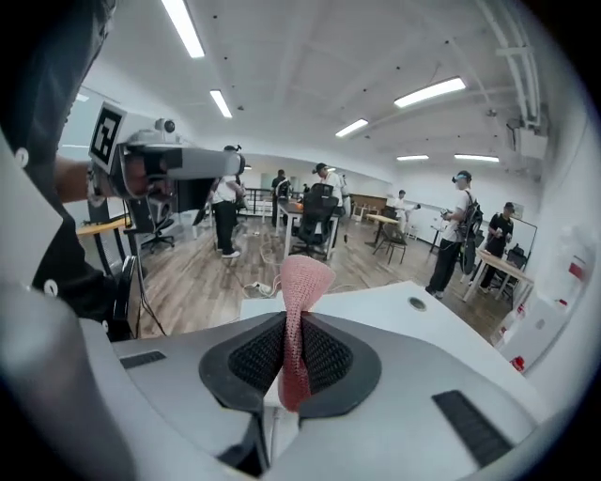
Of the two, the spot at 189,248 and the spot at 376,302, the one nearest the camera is the spot at 376,302.
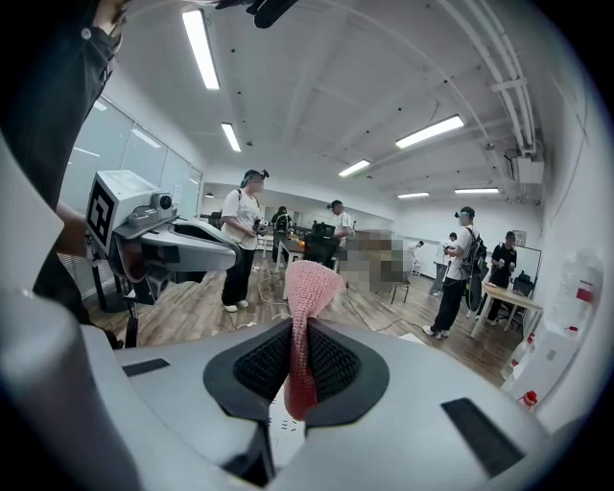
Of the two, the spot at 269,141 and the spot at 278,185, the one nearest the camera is the spot at 269,141.
